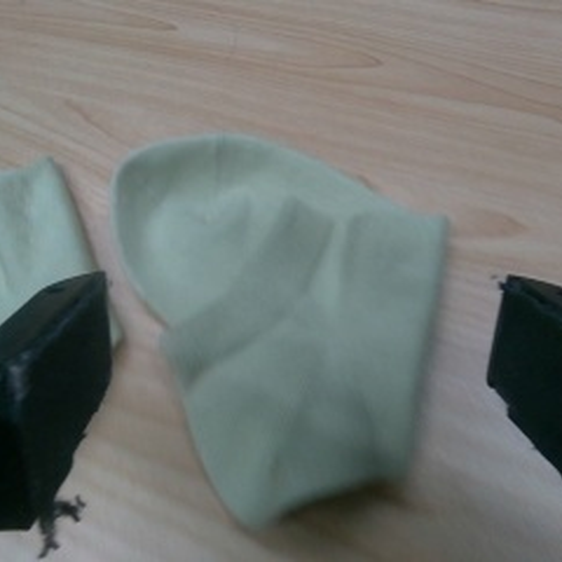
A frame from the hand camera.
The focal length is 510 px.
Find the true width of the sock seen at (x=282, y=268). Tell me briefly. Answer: Around 3.7 inches across.
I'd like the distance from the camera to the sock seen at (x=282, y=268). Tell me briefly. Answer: Roughly 6.7 inches.
